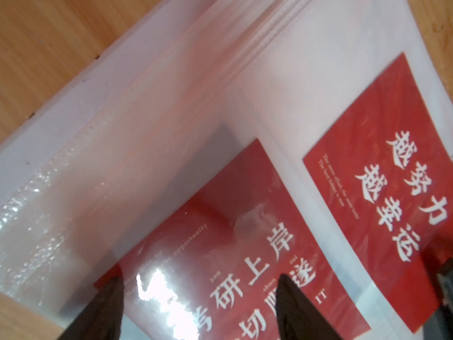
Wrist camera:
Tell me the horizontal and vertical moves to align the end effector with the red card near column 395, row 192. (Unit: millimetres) right: 133, up: 3
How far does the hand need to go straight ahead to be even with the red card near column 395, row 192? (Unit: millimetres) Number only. 63
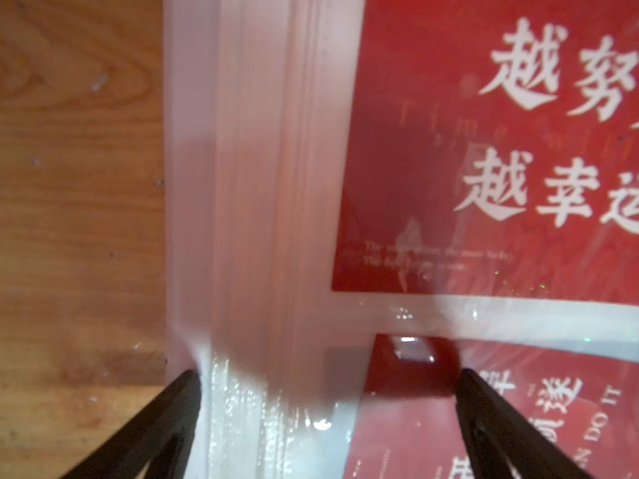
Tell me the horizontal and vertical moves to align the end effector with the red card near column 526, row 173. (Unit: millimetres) right: 63, up: 66
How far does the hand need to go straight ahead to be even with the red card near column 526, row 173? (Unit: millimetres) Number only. 20
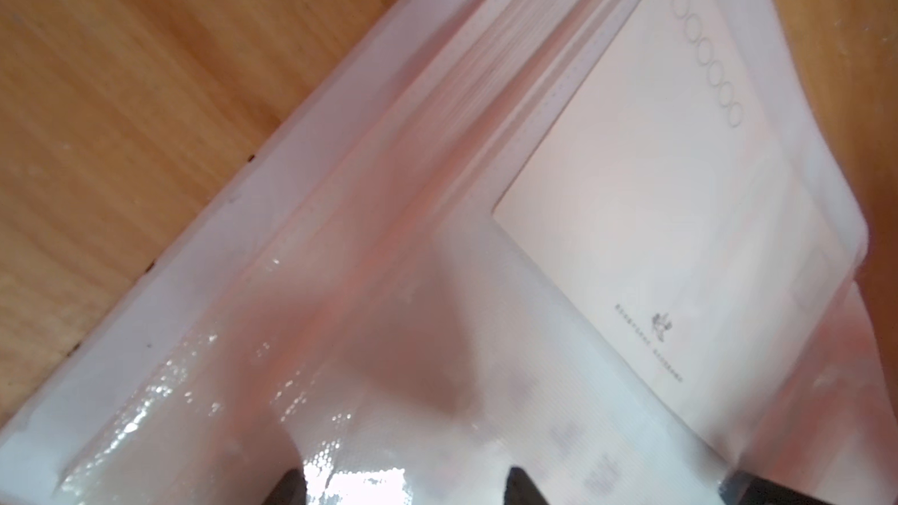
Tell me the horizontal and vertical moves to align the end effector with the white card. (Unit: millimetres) right: 83, up: 51
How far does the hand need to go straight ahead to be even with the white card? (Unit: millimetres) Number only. 57
